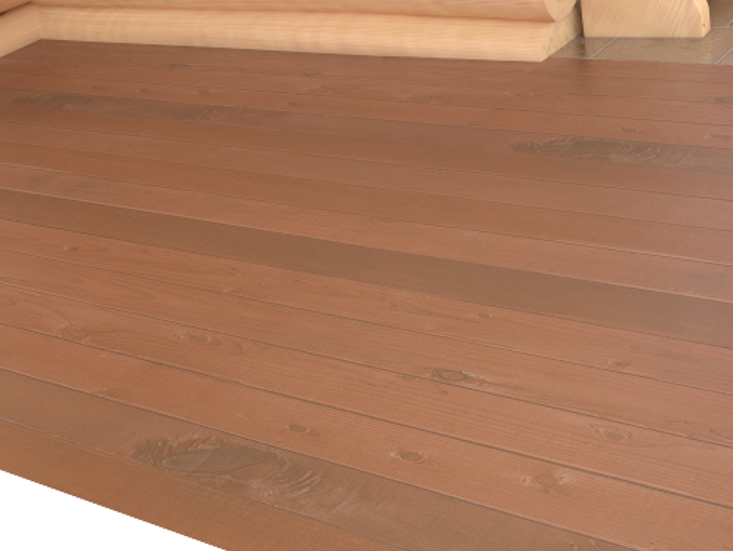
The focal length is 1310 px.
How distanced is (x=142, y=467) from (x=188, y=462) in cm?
11

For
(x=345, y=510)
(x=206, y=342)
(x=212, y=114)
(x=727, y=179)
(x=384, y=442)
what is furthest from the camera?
(x=212, y=114)

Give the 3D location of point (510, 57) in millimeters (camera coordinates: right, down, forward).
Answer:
(596, -906, 5428)

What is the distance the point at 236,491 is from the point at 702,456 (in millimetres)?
1024

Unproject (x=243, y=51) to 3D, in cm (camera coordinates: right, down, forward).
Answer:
(-59, -107, 620)

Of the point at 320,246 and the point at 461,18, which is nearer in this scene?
the point at 320,246

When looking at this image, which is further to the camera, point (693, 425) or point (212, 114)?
point (212, 114)

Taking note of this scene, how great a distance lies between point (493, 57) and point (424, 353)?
2.36 m

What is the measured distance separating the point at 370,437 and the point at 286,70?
3.00 m

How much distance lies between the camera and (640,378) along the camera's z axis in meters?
3.18

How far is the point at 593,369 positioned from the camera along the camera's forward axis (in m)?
3.24

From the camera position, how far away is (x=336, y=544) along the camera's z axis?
279 cm

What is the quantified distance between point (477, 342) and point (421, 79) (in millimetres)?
2200

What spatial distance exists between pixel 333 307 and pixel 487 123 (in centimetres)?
138

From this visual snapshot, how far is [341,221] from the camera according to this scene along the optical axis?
4250 millimetres

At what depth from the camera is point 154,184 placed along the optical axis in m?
4.80

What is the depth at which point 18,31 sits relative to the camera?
273 inches

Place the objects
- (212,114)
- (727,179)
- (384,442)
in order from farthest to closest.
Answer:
1. (212,114)
2. (727,179)
3. (384,442)

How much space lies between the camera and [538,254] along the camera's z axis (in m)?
3.83

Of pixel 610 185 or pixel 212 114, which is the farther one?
pixel 212 114

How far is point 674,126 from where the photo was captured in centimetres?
453

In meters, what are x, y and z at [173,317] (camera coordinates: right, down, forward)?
(-0.56, 0.12, 3.82)

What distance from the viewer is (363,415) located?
3.21m
